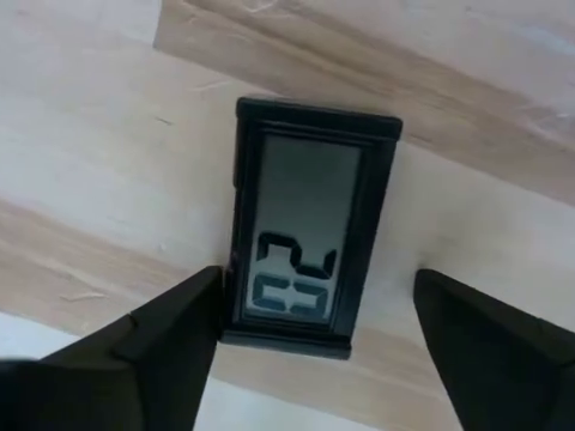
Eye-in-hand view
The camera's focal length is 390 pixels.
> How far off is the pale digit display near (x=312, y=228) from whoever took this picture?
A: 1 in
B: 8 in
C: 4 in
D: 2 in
C
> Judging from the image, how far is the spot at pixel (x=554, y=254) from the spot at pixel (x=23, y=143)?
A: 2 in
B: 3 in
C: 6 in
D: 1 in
C
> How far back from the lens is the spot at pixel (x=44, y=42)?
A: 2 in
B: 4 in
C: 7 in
B
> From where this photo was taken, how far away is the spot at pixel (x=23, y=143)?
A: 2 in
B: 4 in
B
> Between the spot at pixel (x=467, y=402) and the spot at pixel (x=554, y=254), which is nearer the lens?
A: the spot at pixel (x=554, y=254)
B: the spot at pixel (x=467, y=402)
B
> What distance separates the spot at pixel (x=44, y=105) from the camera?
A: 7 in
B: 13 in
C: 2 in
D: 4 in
D
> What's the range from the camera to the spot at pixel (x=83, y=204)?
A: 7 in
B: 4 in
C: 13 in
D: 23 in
B
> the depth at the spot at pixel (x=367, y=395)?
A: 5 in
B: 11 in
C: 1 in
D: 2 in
A
